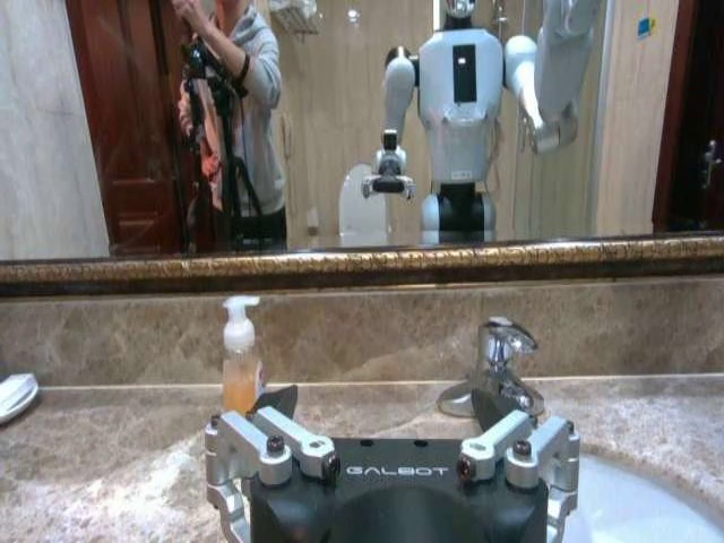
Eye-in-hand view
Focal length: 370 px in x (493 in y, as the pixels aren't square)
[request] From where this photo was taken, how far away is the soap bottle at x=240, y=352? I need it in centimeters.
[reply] 44.0
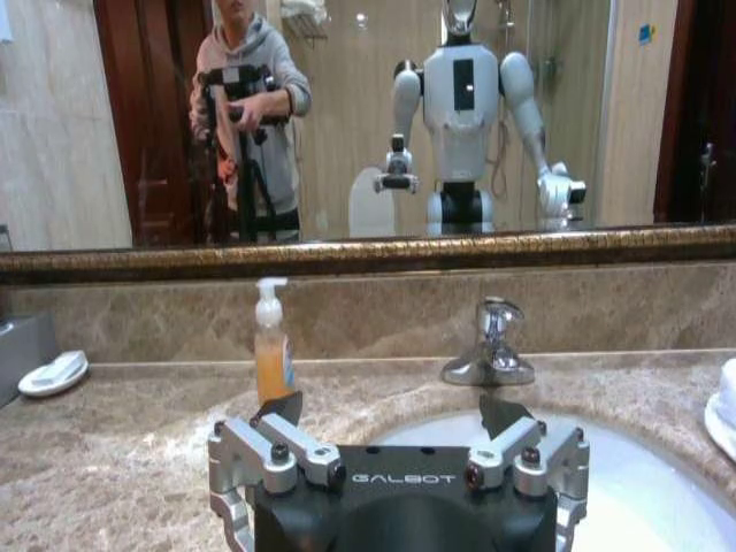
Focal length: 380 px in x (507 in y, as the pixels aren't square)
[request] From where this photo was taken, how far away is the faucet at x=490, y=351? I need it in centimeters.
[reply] 49.3
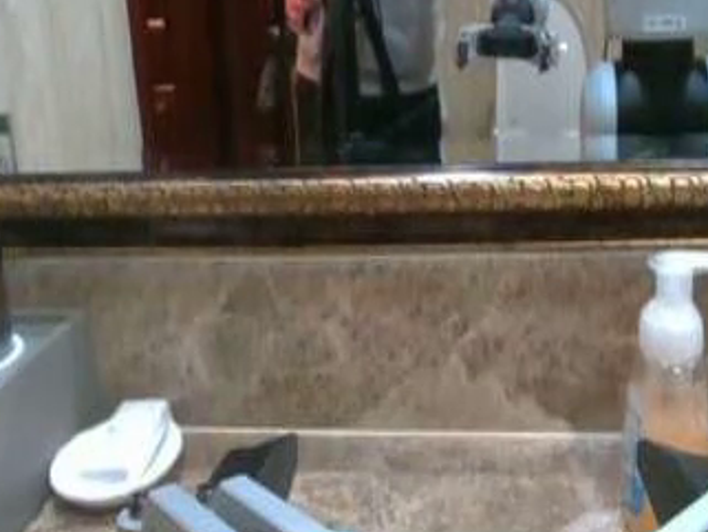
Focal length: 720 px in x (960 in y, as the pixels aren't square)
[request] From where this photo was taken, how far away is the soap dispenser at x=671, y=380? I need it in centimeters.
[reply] 39.2
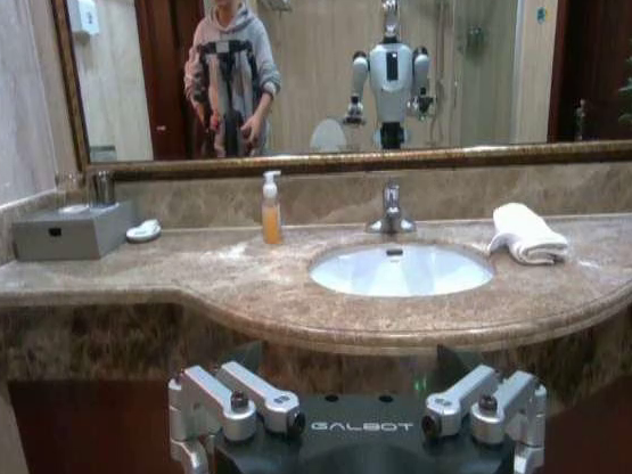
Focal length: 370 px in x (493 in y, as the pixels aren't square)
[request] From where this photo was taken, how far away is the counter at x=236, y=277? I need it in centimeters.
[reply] 79.5
